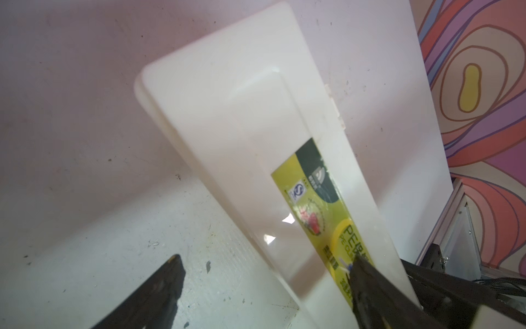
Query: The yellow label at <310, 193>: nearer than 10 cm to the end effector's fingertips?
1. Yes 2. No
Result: 1
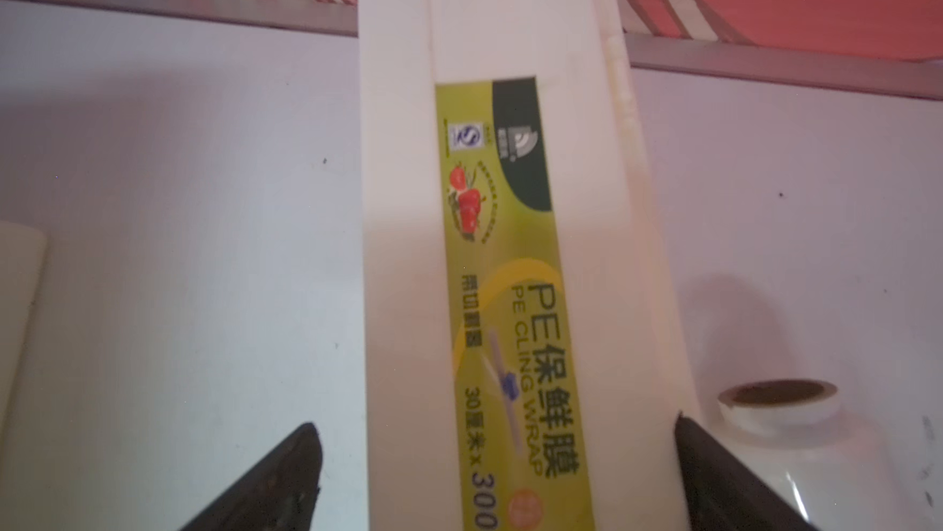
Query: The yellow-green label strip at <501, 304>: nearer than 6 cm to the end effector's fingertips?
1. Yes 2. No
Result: 1
